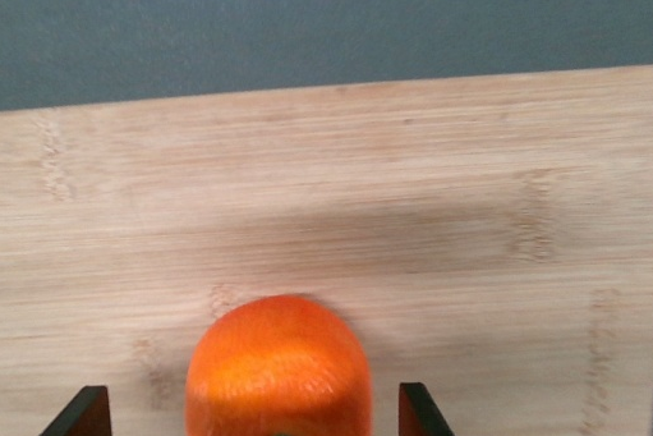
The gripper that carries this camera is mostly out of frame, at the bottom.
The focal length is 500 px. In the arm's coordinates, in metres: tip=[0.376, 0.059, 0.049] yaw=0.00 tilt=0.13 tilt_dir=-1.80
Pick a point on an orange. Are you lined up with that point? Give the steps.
Orange: at (279, 380)
Where the gripper would land: (256, 416)
Gap right in the picture ≈ 0.008 m
Gap up in the picture ≈ 0.017 m
Picture right, in the arm's axes = (cos(yaw), sin(yaw)) = (cos(0.00), sin(0.00)) = (1.000, 0.000)
Picture up, in the arm's axes = (-sin(yaw), cos(yaw)) = (0.000, 1.000)
Move = gap right * picture right + gap up * picture up = 0.008 * (1.000, 0.000) + 0.017 * (0.000, 1.000) = (0.008, 0.017) m
New position = tip + move = (0.376, 0.059) + (0.008, 0.017) = (0.384, 0.076) m
Length of the move = sqrt(0.008^2 + 0.017^2) = 0.019 m
Lined up (within 0.02 m)? 0.019 < 0.02, so yes
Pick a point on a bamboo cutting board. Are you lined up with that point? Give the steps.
Bamboo cutting board: at (483, 223)
Where the gripper would land: (256, 416)
Gap right in the picture ≈ 0.086 m
Gap up in the picture ≈ 0.056 m
Picture right, in the arm's axes = (cos(yaw), sin(yaw)) = (cos(0.00), sin(0.00)) = (1.000, 0.000)
Picture up, in the arm's axes = (-sin(yaw), cos(yaw)) = (0.000, 1.000)
Move = gap right * picture right + gap up * picture up = 0.086 * (1.000, 0.000) + 0.056 * (0.000, 1.000) = (0.086, 0.056) m
New position = tip + move = (0.376, 0.059) + (0.086, 0.056) = (0.462, 0.115) m
Length of the move = sqrt(0.086^2 + 0.056^2) = 0.103 m
Lined up (within 0.02 m)? 0.103 >= 0.02, so no
